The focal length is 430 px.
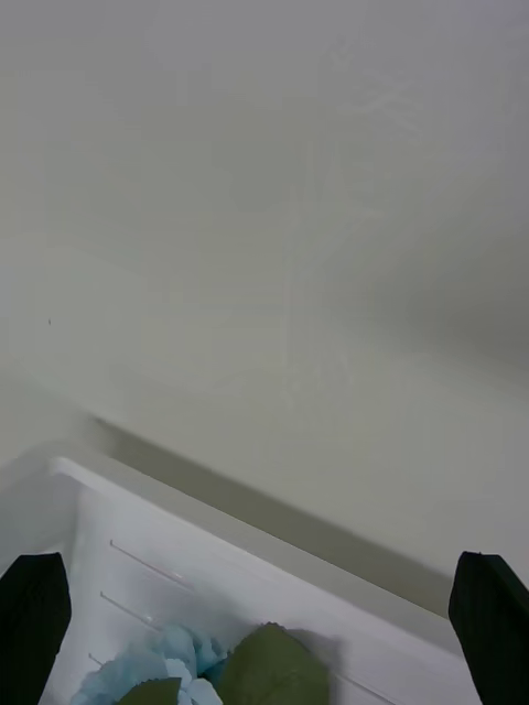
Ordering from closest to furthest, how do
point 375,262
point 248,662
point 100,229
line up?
1. point 375,262
2. point 248,662
3. point 100,229

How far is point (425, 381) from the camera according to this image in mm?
238

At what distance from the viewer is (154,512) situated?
0.873 feet

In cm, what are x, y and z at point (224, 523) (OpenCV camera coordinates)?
(-2.3, 10.4, 26.0)

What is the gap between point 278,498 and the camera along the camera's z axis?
0.281m

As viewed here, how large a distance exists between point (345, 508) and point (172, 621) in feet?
0.515

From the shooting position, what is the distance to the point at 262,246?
0.264 meters

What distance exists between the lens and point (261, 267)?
0.266 m

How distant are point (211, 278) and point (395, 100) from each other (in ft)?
0.473

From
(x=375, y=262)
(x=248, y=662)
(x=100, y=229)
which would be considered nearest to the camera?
(x=375, y=262)

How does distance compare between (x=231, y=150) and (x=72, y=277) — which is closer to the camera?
(x=231, y=150)

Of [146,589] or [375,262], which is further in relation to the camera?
[146,589]

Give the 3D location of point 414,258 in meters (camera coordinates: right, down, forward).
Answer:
(0.082, -0.051, 0.233)

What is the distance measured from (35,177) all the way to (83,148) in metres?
0.050

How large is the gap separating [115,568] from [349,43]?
0.378 meters

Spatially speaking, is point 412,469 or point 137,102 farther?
point 137,102

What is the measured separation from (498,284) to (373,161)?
3.68 inches

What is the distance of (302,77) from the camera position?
0.799ft

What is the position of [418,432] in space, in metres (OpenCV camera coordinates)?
(0.088, 0.045, 0.243)

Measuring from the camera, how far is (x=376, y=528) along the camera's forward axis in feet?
0.849

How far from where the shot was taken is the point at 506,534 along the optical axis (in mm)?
232

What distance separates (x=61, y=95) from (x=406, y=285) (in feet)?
0.911

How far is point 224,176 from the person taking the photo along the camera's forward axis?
0.879 feet
